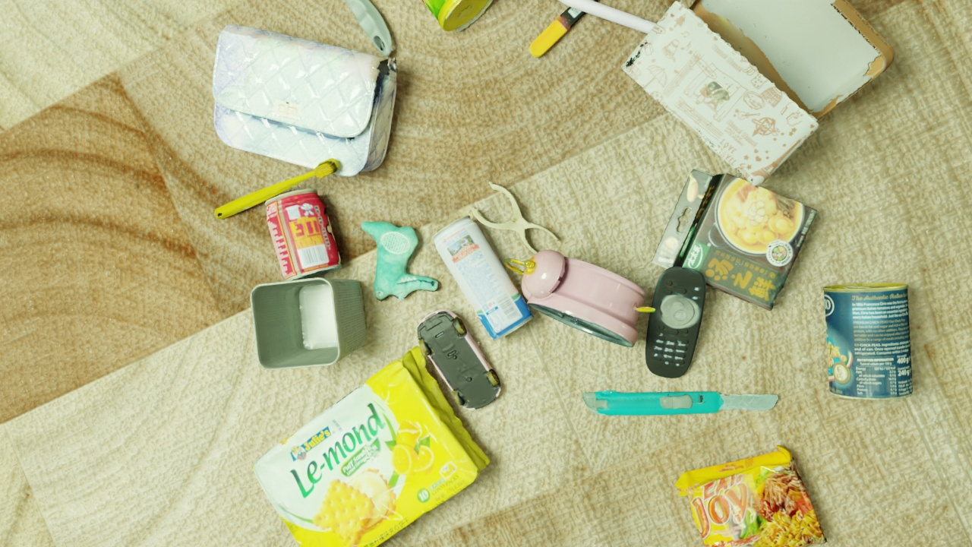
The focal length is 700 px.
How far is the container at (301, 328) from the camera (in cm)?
76.3
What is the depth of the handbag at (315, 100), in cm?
76.8
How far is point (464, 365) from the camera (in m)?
0.764
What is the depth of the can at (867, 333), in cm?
69.8
